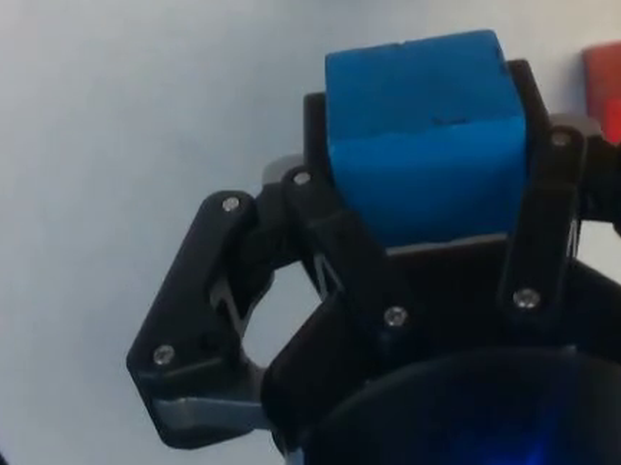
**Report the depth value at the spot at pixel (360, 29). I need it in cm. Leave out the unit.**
37.0

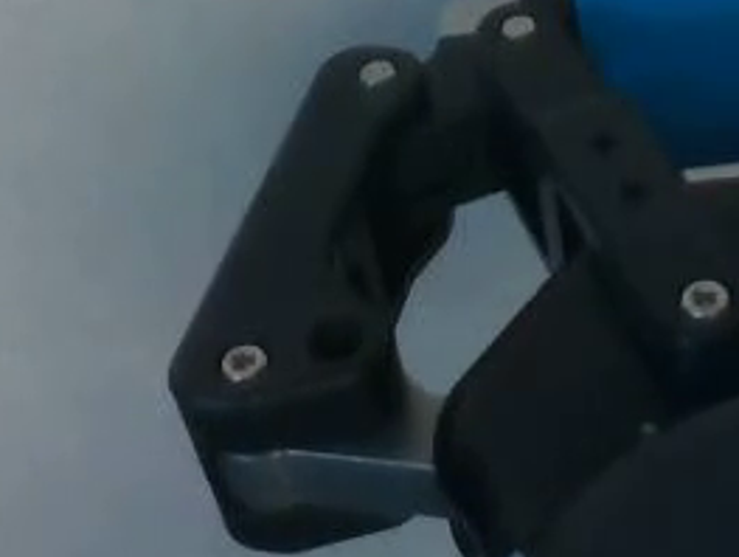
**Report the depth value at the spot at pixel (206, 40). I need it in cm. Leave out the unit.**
28.8

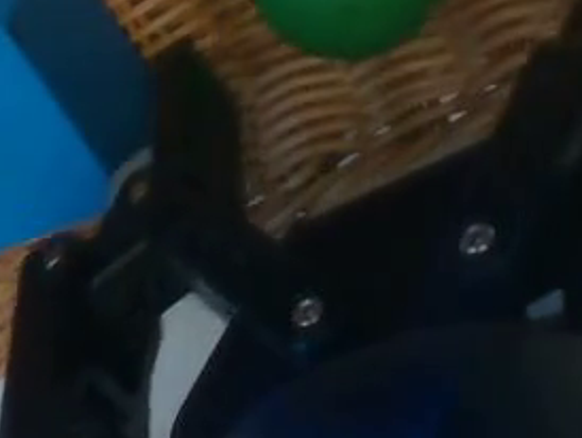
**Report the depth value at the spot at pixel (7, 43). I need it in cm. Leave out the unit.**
25.6

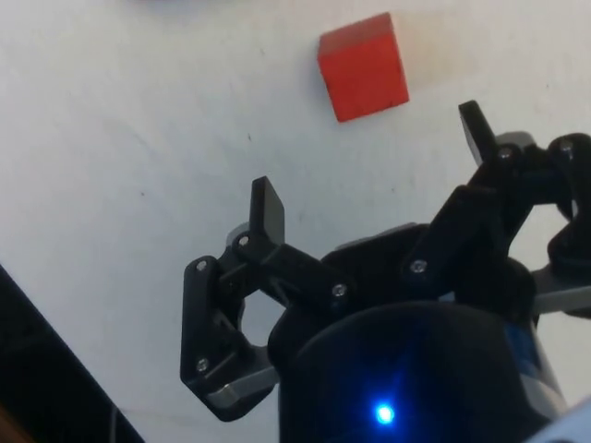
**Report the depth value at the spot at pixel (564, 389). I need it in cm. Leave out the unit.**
57.6

